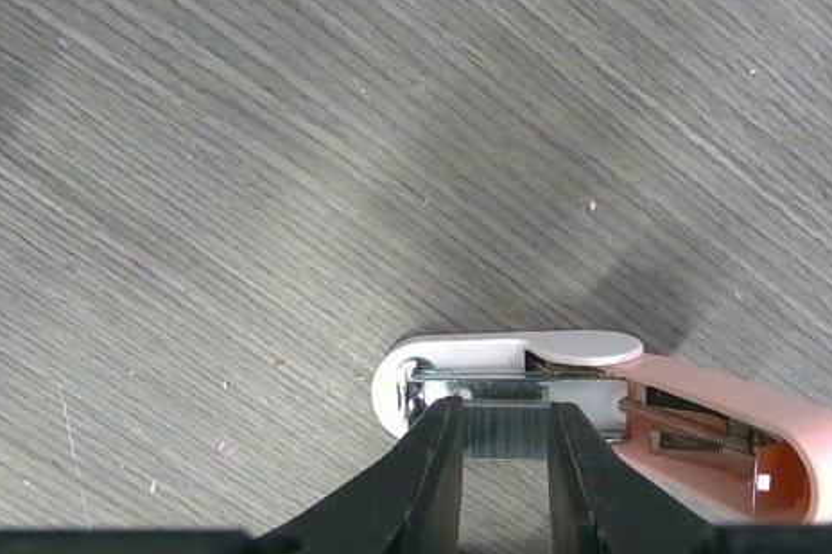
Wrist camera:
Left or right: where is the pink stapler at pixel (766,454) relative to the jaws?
right
